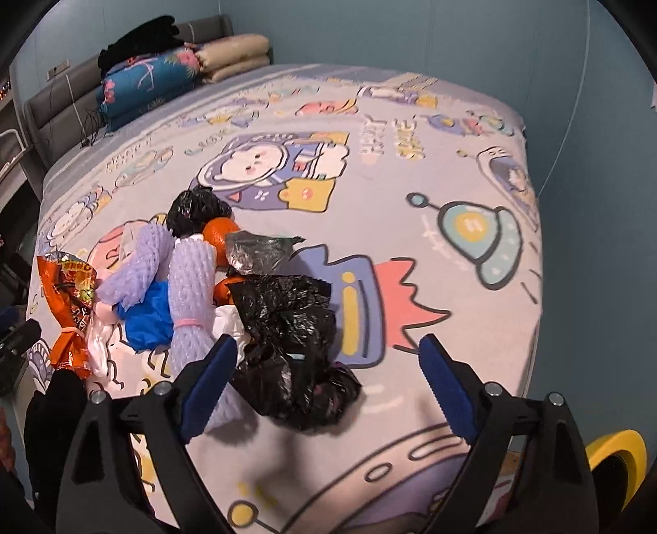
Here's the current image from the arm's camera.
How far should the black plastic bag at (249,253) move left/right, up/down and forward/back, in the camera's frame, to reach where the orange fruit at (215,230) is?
left: 0.057 m, up: 0.028 m, forward: 0.053 m

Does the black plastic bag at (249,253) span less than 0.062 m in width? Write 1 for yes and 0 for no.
1

